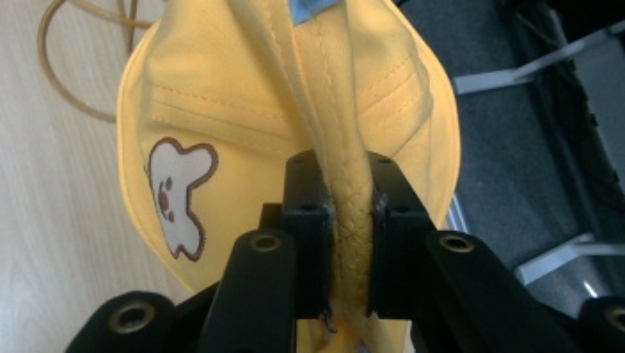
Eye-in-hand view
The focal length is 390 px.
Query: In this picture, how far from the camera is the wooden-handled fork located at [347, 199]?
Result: I don't see the wooden-handled fork anywhere in the frame.
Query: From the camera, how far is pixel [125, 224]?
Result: Maybe 14.1 in.
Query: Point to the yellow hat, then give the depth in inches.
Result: [279, 114], 4.8 in
